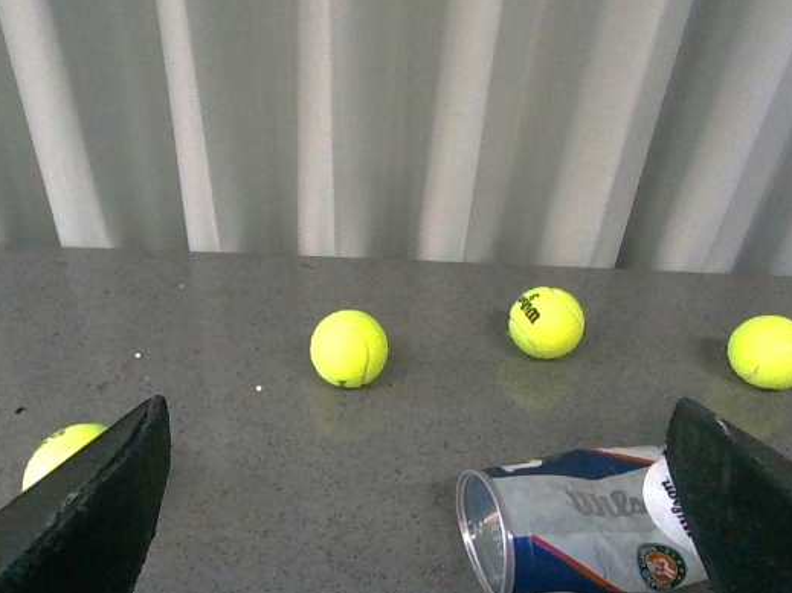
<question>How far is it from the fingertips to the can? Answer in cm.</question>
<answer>About 26.0 centimetres.</answer>
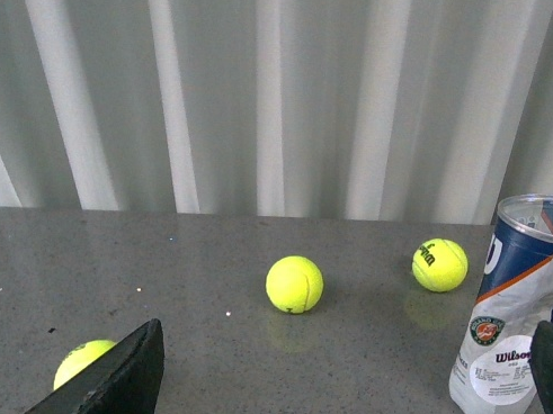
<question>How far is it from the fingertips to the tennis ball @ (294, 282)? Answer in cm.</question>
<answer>About 40.5 centimetres.</answer>
